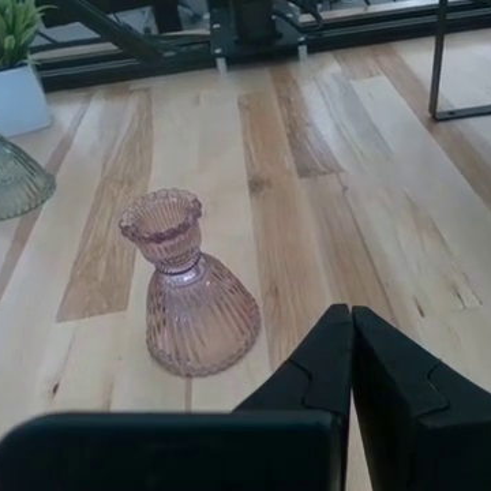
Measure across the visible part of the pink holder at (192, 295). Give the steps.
Real size ≈ 10.1 cm
Edge pixels: (170, 188), (214, 373)
Size in pixels = √((214 - 170)² + (373 - 188)²) = 190 px
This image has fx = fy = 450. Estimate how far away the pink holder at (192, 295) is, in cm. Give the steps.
Depth = focal length × real size / size in pixels = 450 × 10.1 / 190 = 23.9 cm
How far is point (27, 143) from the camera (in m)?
0.458
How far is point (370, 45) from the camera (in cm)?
58.3
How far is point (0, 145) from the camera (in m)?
0.358
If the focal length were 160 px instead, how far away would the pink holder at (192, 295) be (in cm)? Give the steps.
Depth = focal length × real size / size in pixels = 160 × 10.1 / 190 = 8.5 cm
